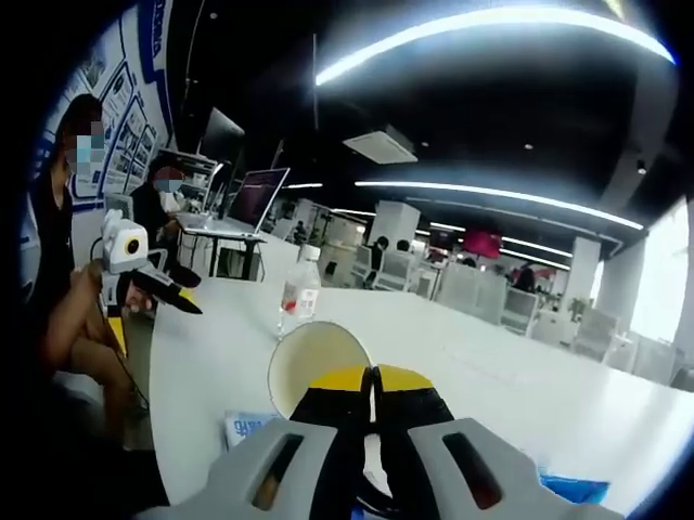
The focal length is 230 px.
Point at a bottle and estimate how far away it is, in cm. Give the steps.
Location: (301, 286)
Endpoints: (284, 289), (317, 297)
Size in pixels = √((317 − 284)² + (297 − 289)²) = 34 px
True size ≈ 5.7 cm
Distance = focal length × true size / size in pixels = 230 × 5.7 / 34 = 38.6 cm
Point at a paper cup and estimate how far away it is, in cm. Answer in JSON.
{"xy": [317, 349], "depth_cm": 13.9}
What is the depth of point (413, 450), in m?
0.047
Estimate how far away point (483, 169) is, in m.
3.351
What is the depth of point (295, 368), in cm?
13.4
